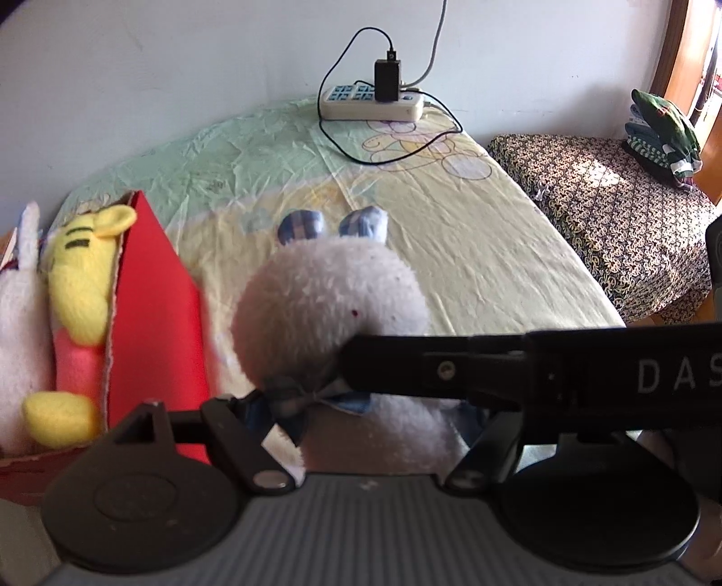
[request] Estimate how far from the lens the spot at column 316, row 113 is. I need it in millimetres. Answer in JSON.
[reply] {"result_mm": 506}
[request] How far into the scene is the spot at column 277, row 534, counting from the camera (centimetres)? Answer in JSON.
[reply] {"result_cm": 4.5}
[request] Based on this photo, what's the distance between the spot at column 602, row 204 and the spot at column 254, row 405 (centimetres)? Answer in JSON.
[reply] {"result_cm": 72.3}
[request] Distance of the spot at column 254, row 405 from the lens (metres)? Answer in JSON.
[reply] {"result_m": 0.107}
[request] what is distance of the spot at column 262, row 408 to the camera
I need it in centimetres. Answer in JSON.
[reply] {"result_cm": 11.0}
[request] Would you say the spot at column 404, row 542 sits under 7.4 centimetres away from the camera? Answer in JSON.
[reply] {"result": true}
